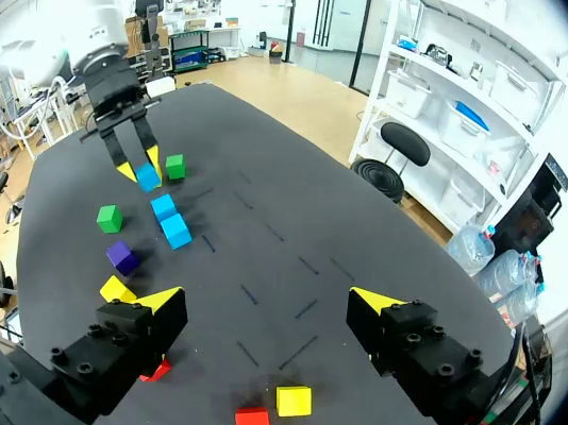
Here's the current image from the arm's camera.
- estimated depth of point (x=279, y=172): 40 centimetres
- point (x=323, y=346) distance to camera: 22 centimetres
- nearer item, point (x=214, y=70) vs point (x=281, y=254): point (x=281, y=254)
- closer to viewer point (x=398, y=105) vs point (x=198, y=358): point (x=198, y=358)
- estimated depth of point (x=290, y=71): 319 centimetres
